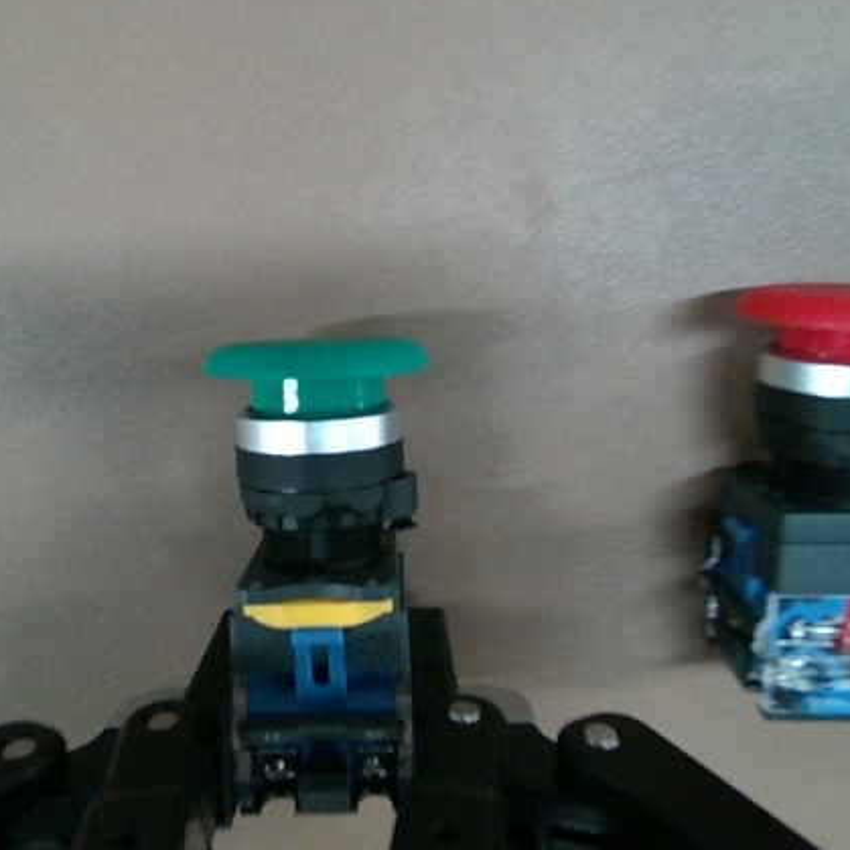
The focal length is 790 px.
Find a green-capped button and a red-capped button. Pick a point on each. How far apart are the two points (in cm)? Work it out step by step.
Green-capped button: at (305, 378), depth ≈ 12.7 cm
Red-capped button: at (828, 323), depth ≈ 13.3 cm
Difference across the image ≈ 8.9 cm
Depth difference = 13.3 − 12.7 = 0.6 cm
Straight-line distance = √(difference across the image² + depth difference²) = √(8.9² + 0.6²) = 8.9 cm
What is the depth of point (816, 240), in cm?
15.8
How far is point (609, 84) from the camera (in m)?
0.15
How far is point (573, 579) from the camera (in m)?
0.17
